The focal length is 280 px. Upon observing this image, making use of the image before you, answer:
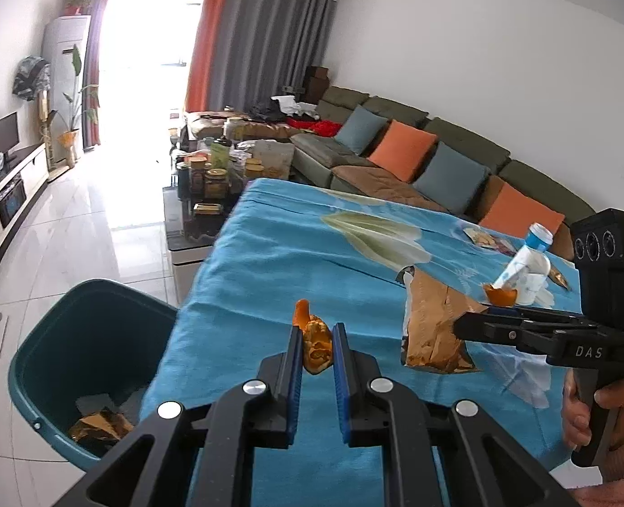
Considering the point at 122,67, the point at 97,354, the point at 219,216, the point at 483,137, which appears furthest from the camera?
the point at 122,67

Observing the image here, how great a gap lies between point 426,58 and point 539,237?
7.538 feet

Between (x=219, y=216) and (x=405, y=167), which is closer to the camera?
(x=219, y=216)

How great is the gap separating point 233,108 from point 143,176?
157.3 cm

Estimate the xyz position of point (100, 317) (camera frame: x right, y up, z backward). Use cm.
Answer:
(-26.2, -7.7, -26.6)

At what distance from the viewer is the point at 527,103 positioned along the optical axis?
1243mm

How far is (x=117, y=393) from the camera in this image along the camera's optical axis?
0.963ft

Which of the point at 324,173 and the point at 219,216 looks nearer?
the point at 219,216

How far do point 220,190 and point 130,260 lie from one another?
690 millimetres

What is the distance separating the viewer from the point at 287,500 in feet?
0.36

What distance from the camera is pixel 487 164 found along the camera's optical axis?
1459 mm

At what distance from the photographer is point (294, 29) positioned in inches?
108.12

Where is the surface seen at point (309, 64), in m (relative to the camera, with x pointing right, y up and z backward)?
(-0.039, 2.544, -3.142)

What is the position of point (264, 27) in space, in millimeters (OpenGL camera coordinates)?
(-598, 2803, -2581)

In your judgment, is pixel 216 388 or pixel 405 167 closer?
pixel 216 388

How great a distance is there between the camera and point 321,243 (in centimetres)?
32.4

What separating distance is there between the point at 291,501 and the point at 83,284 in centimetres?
31.5

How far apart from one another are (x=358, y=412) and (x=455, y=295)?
138mm

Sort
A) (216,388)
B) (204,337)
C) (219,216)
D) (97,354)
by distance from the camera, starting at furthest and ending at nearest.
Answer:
(219,216) > (97,354) > (204,337) > (216,388)

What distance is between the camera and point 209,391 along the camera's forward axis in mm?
156

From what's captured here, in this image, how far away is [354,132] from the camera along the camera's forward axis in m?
2.15

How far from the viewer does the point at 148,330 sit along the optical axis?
11.13 inches

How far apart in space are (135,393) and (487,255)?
1.969 feet
